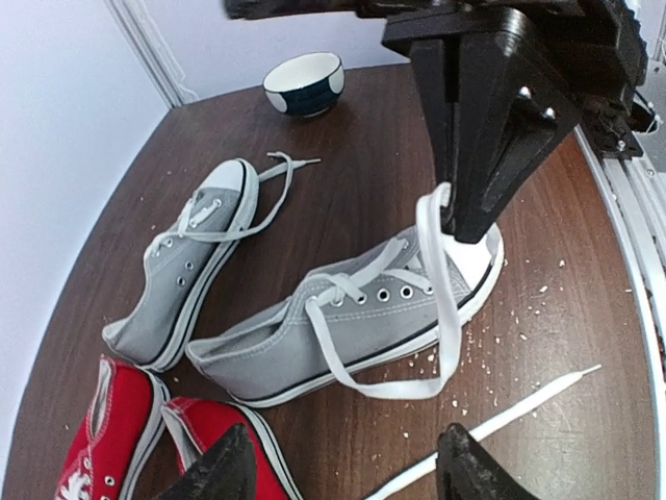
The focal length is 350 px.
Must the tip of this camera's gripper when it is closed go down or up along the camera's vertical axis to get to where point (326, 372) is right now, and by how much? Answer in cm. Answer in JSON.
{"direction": "down", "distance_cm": 2.7}

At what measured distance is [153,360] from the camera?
27.8cm

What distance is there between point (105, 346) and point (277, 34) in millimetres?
580

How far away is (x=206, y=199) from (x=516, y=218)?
308 millimetres

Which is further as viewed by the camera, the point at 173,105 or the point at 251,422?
the point at 173,105

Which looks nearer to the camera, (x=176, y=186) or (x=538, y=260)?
(x=538, y=260)

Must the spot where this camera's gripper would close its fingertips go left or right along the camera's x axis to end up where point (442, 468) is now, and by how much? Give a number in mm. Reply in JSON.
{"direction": "right", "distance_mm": 27}

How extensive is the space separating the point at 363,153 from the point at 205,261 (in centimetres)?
21.7

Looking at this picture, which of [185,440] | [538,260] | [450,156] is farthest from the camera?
[538,260]

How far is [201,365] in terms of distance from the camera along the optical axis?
0.214 meters

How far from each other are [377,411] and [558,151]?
337mm

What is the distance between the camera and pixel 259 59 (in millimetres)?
599

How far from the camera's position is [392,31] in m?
0.126

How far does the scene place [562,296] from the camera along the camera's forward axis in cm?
25.1

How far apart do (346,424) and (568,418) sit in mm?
167

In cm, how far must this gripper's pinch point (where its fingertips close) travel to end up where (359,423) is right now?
16.2

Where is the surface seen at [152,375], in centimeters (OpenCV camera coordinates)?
(-17.3, 10.5, 27.6)

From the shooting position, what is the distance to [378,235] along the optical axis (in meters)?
0.328

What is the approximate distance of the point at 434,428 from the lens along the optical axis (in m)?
0.225

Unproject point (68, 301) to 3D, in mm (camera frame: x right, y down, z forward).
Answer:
(-395, 59, 396)

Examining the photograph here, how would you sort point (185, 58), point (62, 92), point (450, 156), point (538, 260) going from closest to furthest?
point (450, 156) < point (538, 260) < point (62, 92) < point (185, 58)

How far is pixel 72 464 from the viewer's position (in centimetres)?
21.4

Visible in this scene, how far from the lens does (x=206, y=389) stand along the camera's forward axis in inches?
11.11

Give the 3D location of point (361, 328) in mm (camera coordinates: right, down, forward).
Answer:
(13, 46, 235)

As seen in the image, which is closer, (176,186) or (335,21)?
(176,186)

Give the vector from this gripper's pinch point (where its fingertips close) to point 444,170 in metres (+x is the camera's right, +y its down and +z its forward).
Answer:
(0.038, -0.087, 0.032)

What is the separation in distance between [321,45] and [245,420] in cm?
60.9
